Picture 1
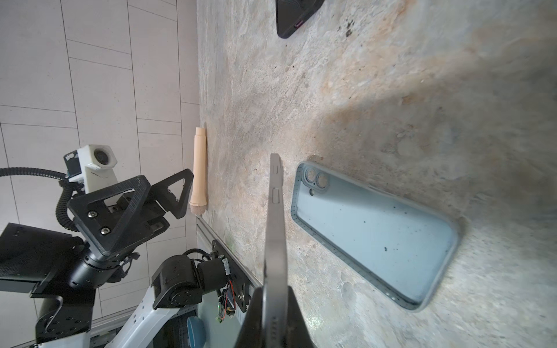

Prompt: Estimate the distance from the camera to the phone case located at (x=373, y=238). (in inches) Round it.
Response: Approximately 7 inches.

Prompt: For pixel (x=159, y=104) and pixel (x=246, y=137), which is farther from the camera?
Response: Pixel (x=159, y=104) is farther.

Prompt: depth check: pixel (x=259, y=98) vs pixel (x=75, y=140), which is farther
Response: Pixel (x=75, y=140).

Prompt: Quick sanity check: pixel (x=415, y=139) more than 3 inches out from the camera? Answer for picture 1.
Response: Yes

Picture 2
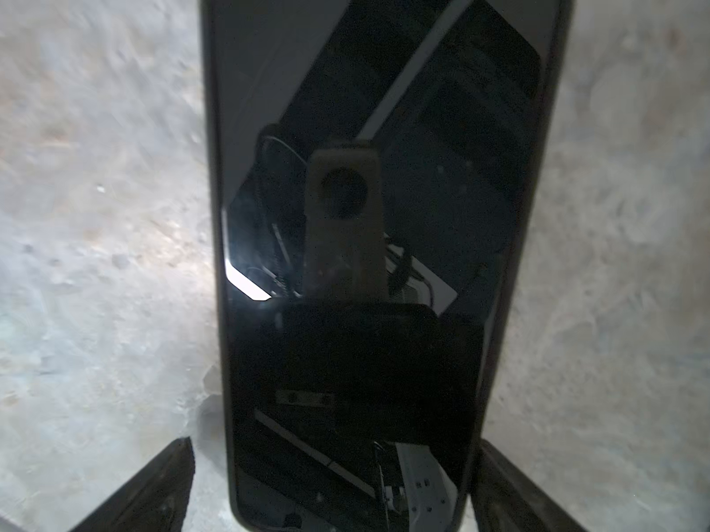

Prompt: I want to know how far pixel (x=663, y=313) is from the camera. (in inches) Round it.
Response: It's about 4 inches away.

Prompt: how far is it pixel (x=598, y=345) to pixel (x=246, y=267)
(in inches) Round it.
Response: About 4 inches apart.

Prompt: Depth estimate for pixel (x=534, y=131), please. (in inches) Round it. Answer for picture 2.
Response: The camera is 3 inches from pixel (x=534, y=131).

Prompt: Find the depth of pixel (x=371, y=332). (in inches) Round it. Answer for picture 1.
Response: About 7 inches.

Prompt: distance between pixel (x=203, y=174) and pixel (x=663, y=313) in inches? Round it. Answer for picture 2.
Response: Looks like 5 inches.

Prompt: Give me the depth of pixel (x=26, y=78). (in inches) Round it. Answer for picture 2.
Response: Estimated at 3 inches.

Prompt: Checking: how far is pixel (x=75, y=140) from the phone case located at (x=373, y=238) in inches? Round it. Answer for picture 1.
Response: I'd say 28 inches.

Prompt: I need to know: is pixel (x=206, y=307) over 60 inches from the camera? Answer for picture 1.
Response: No

